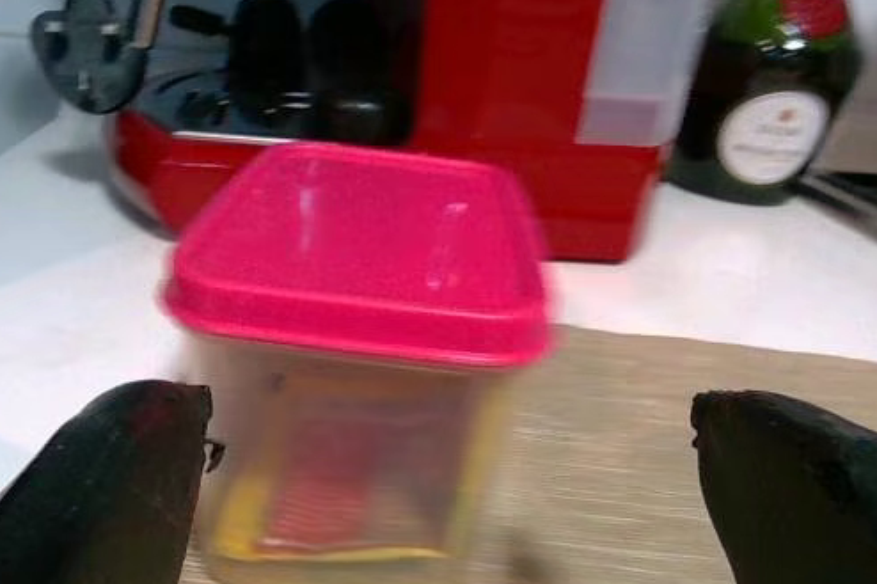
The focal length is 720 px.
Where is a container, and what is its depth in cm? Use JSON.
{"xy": [357, 290], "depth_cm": 12.6}
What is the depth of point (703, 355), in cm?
27.5
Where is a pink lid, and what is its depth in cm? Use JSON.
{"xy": [405, 245], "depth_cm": 15.4}
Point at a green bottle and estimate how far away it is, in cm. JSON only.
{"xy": [780, 61], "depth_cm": 41.0}
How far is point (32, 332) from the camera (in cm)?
24.3
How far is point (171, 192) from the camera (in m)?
0.30
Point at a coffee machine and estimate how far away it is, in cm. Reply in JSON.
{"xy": [528, 47], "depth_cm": 28.7}
